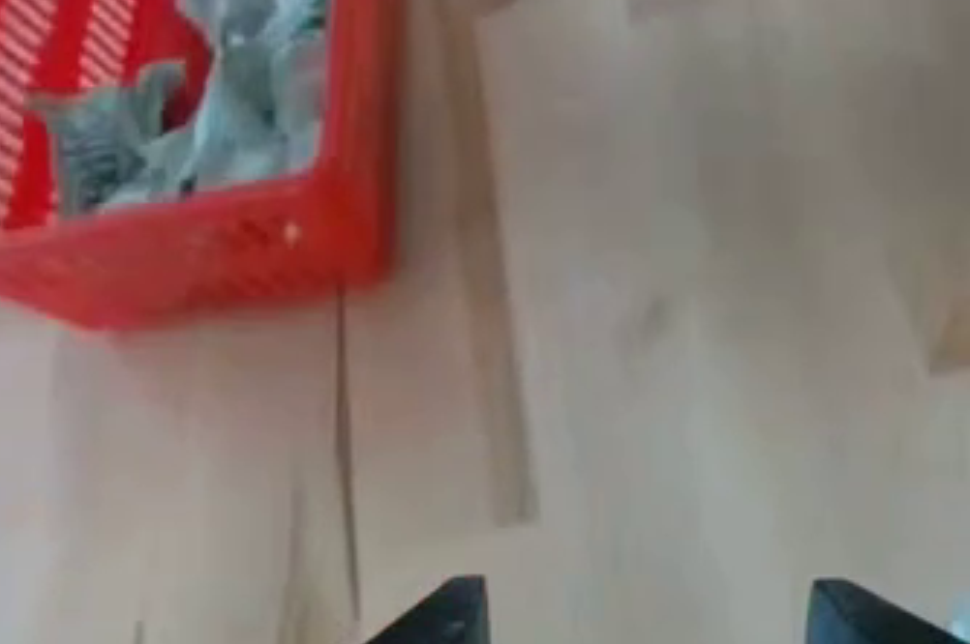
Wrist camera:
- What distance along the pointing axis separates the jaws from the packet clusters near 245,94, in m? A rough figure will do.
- 0.17 m
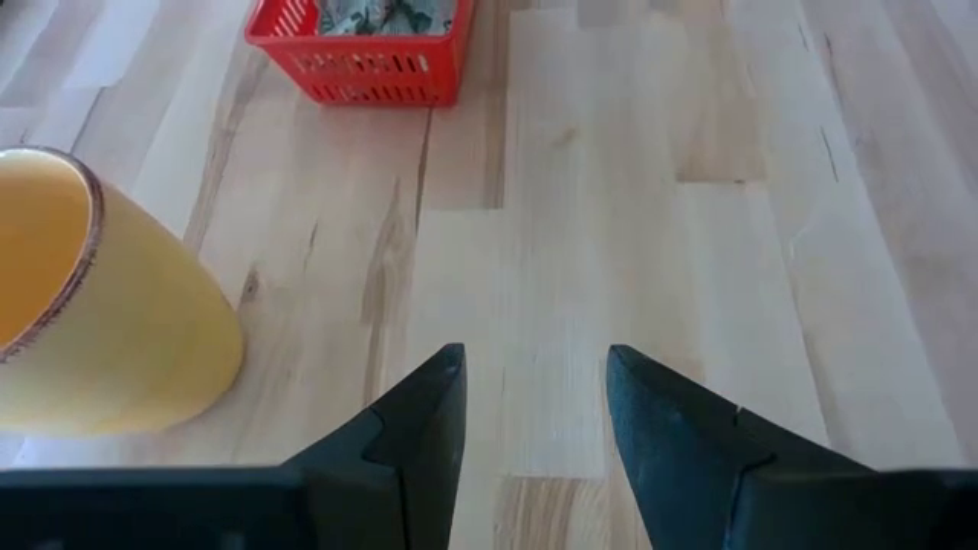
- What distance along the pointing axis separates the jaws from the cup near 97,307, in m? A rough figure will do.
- 0.03 m
